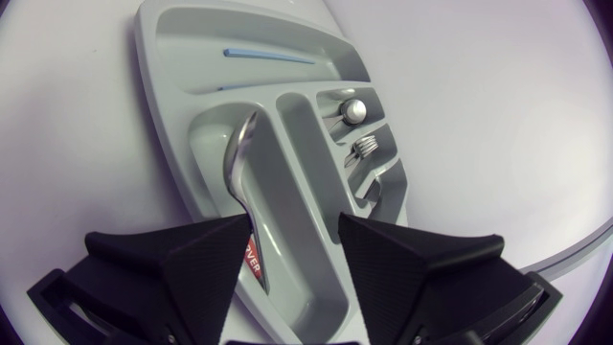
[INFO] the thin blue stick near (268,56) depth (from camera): 8.6 inches
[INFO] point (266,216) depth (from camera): 6.3 inches
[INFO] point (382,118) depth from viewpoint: 13.5 inches
